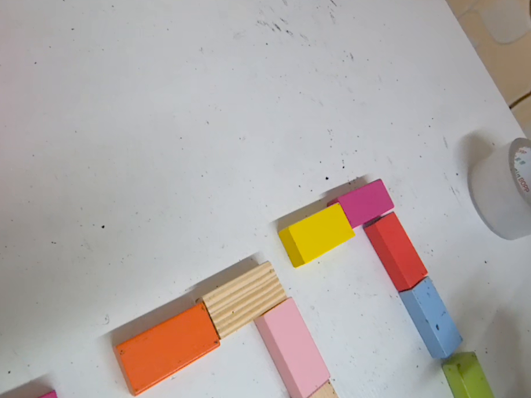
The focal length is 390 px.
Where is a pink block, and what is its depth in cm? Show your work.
Location: (284, 330)
Endpoints: (273, 360), (313, 340)
Size in pixels = sqrt((313 - 273)^2 + (360 - 340)^2) = 45 px
Actual size ≈ 3.2 cm
Distance from the camera = focal length * actual size / size in pixels = 390 * 3.2 / 45 = 27.7 cm
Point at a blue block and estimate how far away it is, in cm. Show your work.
Location: (423, 301)
Endpoints: (414, 287), (450, 354)
Size in pixels = sqrt((450 - 414)^2 + (354 - 287)^2) = 76 px
Actual size ≈ 6.1 cm
Distance from the camera = focal length * actual size / size in pixels = 390 * 6.1 / 76 = 31.3 cm
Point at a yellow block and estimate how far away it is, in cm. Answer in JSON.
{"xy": [322, 231], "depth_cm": 31.0}
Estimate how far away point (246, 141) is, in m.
0.325
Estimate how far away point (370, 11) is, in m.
0.455
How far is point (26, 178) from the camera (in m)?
0.245
